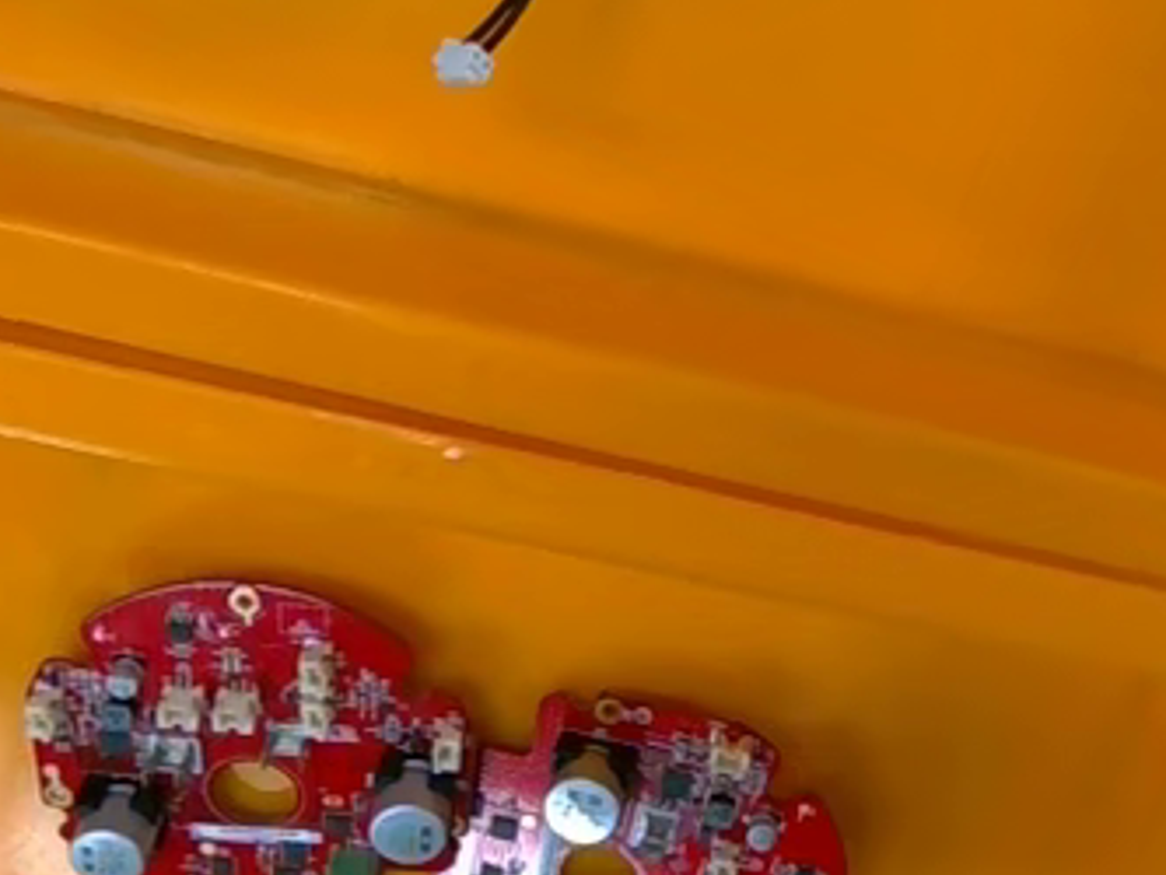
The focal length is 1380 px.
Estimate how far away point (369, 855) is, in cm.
29.7
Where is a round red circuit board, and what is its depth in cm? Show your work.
Position in the image: (194, 684)
Edges: (33, 747), (470, 747)
Size in the image = 470 - 33 = 437 px
Physical size ≈ 9.2 cm
Depth = focal length · physical size / size in the image = 1380 · 9.2 / 437 = 29.1 cm
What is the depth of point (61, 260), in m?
0.193
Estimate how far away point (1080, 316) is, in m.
0.265
